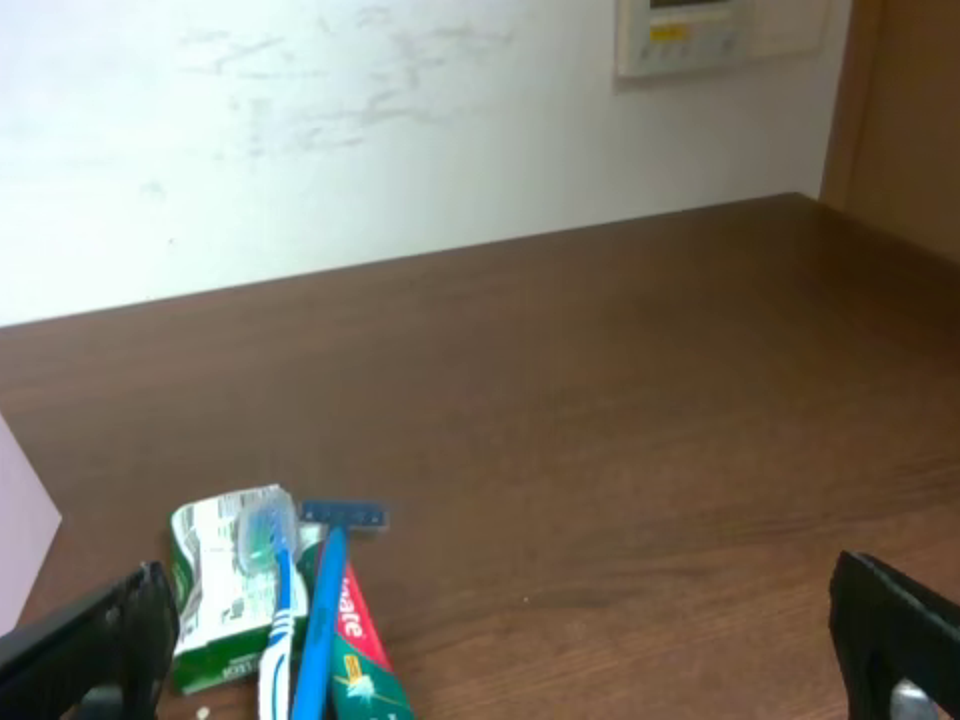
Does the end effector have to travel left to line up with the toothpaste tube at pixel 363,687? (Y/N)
Y
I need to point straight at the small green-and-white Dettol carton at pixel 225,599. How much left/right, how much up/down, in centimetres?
left: 10.8 / down: 13.0
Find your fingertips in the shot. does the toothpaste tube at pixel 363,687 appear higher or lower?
lower
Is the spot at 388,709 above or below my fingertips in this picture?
below
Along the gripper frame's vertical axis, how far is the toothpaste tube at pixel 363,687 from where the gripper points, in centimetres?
down: 14.4
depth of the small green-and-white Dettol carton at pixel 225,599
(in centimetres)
26.7
